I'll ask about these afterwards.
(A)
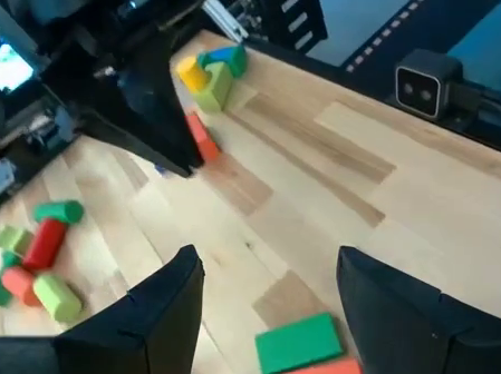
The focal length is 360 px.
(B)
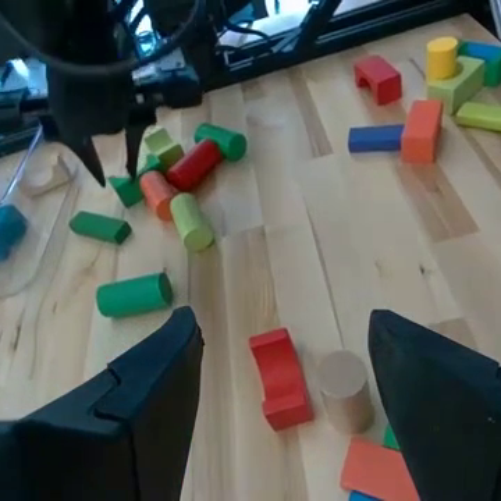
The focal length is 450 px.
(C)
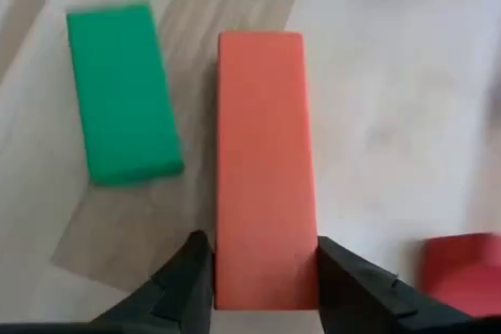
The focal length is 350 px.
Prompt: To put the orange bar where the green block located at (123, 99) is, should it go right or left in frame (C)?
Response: Left.

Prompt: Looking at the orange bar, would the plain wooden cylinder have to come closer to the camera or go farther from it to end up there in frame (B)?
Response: Farther.

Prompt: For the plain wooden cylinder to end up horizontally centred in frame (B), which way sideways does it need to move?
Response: Left.

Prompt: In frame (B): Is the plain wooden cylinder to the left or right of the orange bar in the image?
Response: Left.

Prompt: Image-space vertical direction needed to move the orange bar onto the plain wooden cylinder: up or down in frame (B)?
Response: Down.

